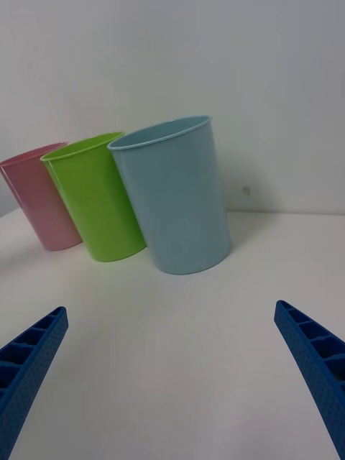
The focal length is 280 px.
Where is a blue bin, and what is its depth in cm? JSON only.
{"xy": [172, 182], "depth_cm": 38.8}
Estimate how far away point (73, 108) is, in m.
0.72
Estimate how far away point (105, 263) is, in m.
0.56
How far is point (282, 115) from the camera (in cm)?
46.2
